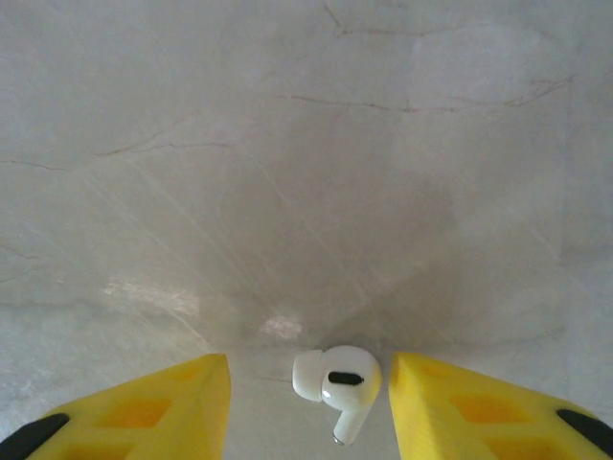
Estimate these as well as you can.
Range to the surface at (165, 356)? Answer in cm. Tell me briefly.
Along the camera's viewing axis, the surface at (165, 356) is 10.7 centimetres out.
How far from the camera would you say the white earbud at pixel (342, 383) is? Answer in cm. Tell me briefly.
The white earbud at pixel (342, 383) appears at a camera distance of 9.1 centimetres.
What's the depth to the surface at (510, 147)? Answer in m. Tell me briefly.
From the viewpoint of this photo, the surface at (510, 147) is 0.078 metres away.
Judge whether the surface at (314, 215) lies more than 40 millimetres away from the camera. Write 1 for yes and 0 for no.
1
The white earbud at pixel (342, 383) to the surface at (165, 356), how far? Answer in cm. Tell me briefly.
Going straight from the white earbud at pixel (342, 383) to the surface at (165, 356) covers 5.1 centimetres.
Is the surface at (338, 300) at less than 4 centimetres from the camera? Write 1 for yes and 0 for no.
0
